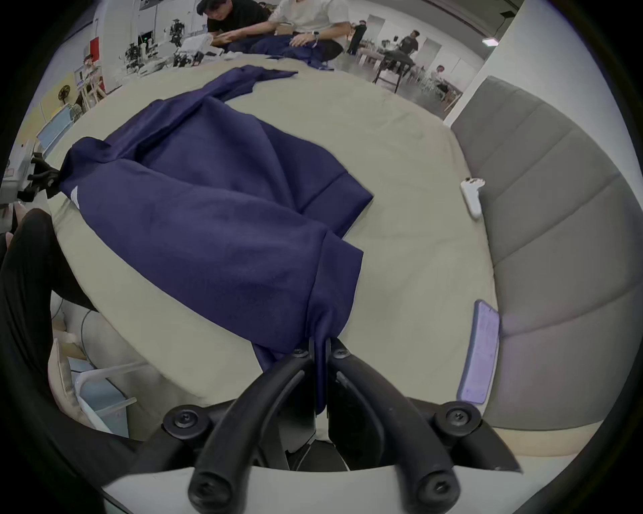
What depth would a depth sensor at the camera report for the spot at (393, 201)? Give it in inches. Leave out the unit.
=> 10.7
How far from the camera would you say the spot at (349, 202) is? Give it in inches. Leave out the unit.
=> 9.2
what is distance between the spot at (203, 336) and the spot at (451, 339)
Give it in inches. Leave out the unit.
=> 11.8
